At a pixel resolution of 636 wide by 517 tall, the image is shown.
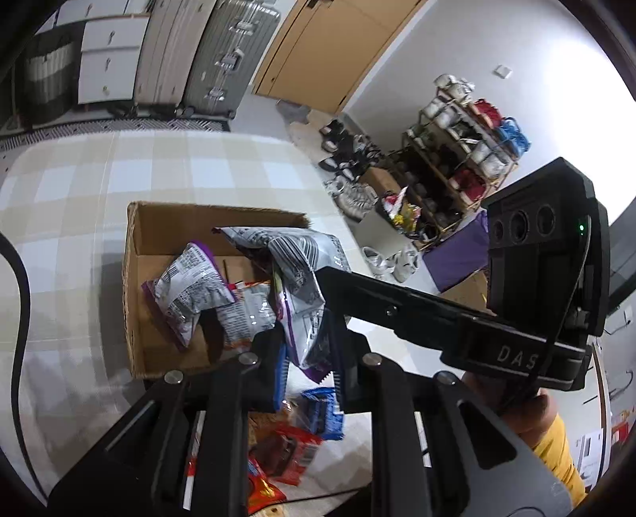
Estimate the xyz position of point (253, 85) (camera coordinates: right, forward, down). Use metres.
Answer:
(-0.508, 1.768, -1.499)

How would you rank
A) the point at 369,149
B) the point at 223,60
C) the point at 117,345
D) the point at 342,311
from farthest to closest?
1. the point at 369,149
2. the point at 223,60
3. the point at 117,345
4. the point at 342,311

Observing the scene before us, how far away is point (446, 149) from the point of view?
1516mm

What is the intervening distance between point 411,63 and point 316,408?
2.811 meters

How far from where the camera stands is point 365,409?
62 mm

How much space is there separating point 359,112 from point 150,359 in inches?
112.78

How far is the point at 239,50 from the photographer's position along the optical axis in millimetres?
985

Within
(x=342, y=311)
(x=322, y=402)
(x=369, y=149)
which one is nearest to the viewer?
(x=342, y=311)

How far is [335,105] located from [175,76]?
6.102 feet

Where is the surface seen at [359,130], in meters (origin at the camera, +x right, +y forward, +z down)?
(0.525, 2.378, -1.332)

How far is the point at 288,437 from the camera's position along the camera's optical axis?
9.26 inches

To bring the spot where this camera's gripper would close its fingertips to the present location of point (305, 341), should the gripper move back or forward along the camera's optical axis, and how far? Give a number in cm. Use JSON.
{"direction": "back", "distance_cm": 2.9}

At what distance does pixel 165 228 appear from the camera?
247 millimetres

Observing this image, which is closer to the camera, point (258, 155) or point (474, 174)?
point (258, 155)

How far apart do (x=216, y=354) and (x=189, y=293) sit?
0.281 feet

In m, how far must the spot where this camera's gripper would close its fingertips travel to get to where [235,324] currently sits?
0.138

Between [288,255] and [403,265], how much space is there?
134.4cm

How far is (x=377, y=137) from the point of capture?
7.442ft

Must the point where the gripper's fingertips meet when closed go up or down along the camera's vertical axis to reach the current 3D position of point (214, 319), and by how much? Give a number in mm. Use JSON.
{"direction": "down", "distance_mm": 48}

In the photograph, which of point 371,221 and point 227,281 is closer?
point 227,281

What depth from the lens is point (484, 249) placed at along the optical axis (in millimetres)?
1292

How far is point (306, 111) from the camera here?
6.987 feet

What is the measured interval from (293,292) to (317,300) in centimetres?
1.1

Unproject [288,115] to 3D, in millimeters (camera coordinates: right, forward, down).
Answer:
(-192, 1895, -1209)

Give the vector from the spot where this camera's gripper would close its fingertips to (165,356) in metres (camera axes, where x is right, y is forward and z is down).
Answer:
(-0.170, 0.102, 0.087)

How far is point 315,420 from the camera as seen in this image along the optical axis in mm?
269

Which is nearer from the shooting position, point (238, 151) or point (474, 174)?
point (238, 151)
